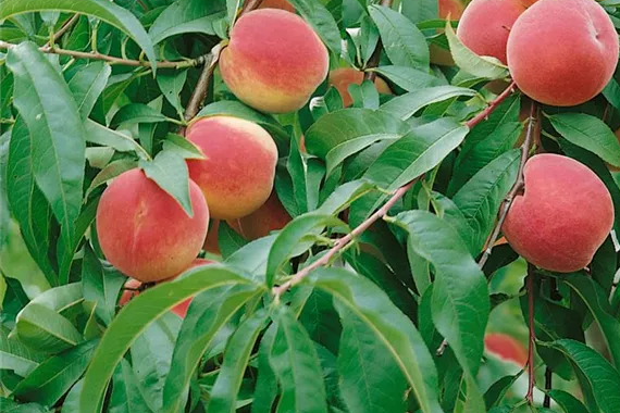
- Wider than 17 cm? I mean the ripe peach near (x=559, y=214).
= No
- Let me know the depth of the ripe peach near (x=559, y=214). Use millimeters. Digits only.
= 1021
